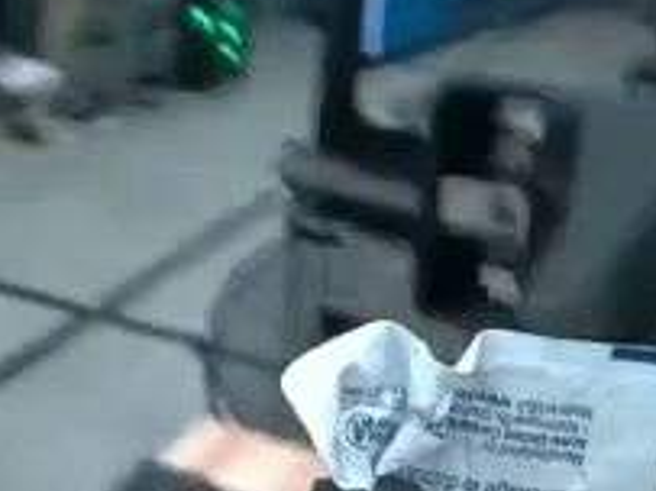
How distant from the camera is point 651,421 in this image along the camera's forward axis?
119mm

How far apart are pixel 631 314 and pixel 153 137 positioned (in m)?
4.539

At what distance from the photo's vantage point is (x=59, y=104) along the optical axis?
470.5 cm

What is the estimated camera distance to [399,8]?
1031mm

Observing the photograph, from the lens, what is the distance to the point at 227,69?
5.355 meters

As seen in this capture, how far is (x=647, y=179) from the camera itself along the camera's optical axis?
0.188 meters

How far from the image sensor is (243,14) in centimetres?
540.4

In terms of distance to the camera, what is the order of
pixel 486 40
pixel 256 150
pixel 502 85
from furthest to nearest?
pixel 256 150, pixel 486 40, pixel 502 85

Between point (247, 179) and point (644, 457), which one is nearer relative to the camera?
point (644, 457)

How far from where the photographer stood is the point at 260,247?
3530mm

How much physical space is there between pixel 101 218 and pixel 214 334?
1626mm

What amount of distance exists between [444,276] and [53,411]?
233.2 centimetres

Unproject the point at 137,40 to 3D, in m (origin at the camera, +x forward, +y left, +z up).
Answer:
(5.124, 0.934, 0.986)

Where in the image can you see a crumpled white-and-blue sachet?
[492, 434]

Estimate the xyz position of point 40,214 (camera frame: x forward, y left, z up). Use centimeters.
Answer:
(360.8, 100.5, 10.3)

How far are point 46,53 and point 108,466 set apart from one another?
3.039 m

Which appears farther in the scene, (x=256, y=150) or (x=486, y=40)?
(x=256, y=150)

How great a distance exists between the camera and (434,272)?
246mm
